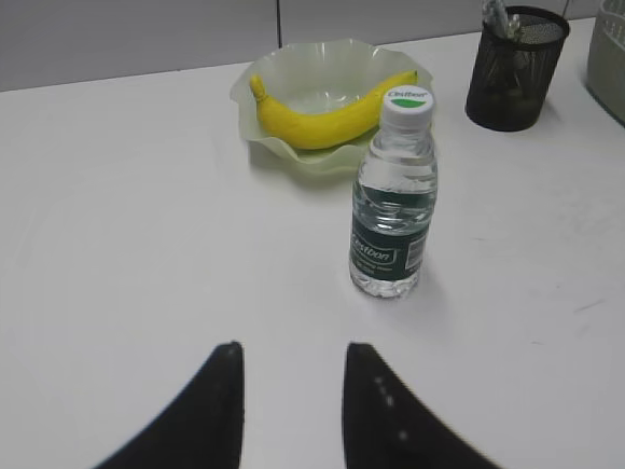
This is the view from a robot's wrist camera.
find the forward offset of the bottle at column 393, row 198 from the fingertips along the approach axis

about 9.6 inches

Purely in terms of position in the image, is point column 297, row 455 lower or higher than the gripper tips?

lower

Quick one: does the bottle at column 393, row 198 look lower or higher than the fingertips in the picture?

higher

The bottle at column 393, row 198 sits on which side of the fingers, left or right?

right

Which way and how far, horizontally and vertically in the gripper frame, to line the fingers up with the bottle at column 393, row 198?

2.8 inches to the right, 1.1 inches down

